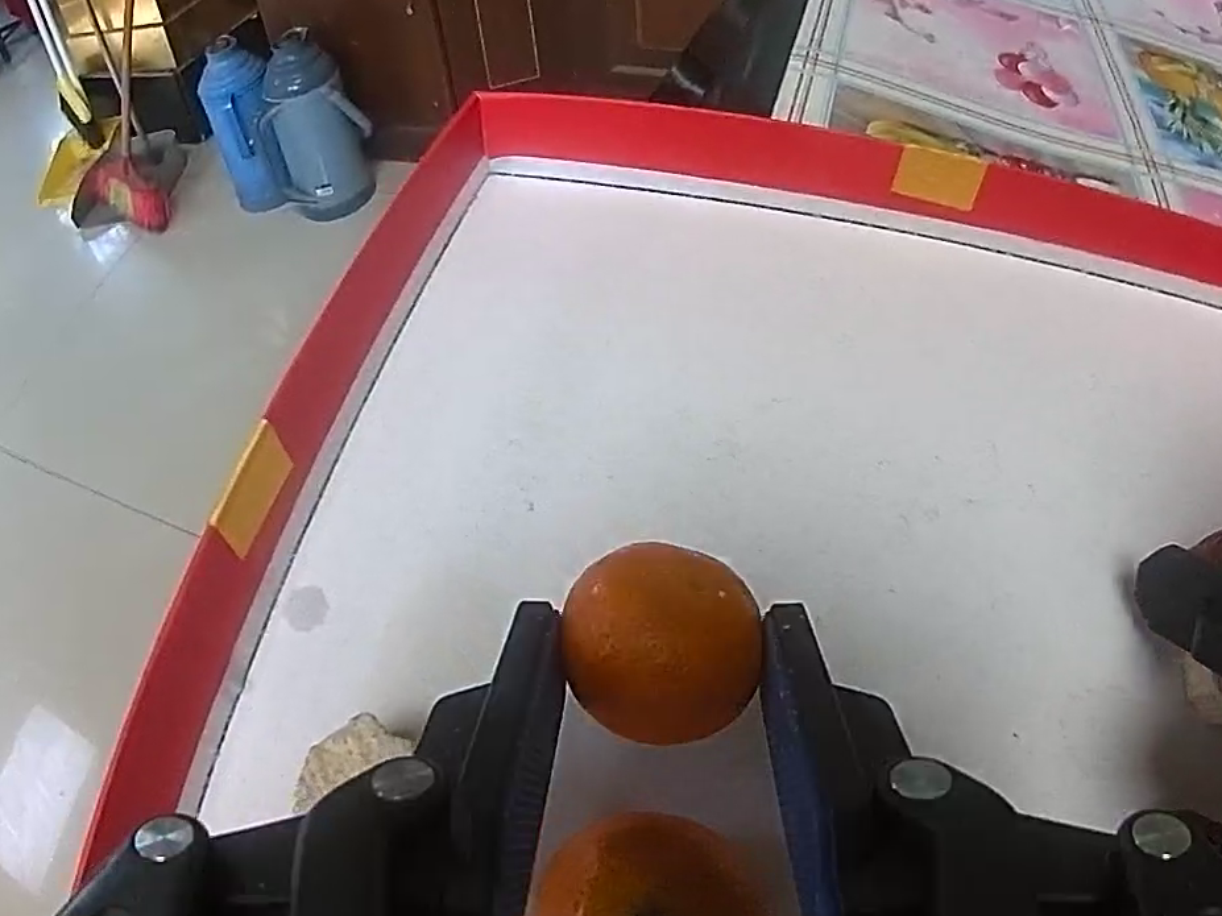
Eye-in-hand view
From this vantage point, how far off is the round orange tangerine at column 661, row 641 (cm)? I'd say 10.9 centimetres.
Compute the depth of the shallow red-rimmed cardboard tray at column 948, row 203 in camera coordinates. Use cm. 21.2 centimetres from the camera.
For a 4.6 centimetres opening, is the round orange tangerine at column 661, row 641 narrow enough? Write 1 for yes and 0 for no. 1
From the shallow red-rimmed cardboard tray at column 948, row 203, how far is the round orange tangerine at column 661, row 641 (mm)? My estimate is 159 millimetres.
